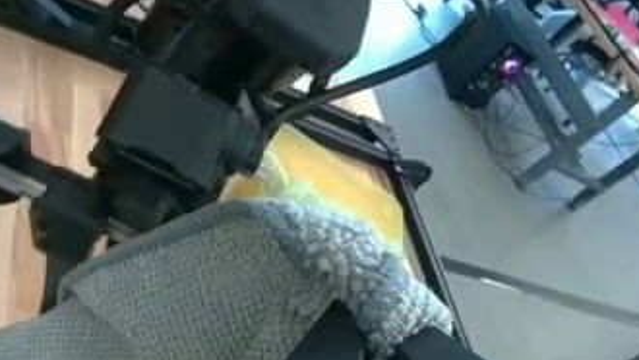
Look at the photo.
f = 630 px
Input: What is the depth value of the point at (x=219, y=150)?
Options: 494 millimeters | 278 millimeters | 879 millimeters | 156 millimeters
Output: 278 millimeters
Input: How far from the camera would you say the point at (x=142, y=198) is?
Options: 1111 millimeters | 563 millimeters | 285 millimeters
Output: 285 millimeters
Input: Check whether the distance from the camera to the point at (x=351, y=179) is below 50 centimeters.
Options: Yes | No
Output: No
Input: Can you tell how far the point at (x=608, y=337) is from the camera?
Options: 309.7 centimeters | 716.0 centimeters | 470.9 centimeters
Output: 309.7 centimeters
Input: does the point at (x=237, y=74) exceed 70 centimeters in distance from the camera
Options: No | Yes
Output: No
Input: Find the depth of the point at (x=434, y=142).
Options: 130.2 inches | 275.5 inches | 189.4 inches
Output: 130.2 inches
